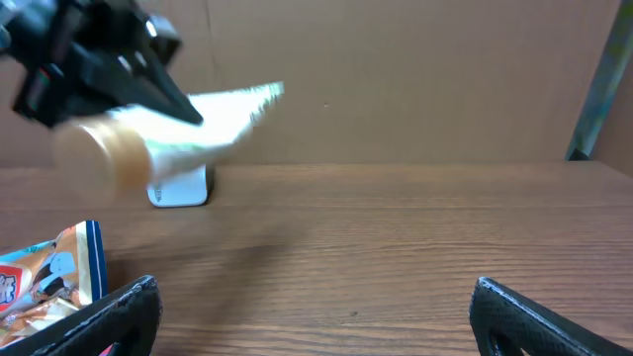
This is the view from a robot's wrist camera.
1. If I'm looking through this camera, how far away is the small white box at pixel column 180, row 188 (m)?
0.486 meters.
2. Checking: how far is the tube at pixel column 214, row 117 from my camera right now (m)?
0.262 meters.
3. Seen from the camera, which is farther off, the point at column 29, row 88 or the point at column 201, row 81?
The point at column 201, row 81.
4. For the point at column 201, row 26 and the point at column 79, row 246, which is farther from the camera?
The point at column 201, row 26.
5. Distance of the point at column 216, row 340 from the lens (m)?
0.287 meters.
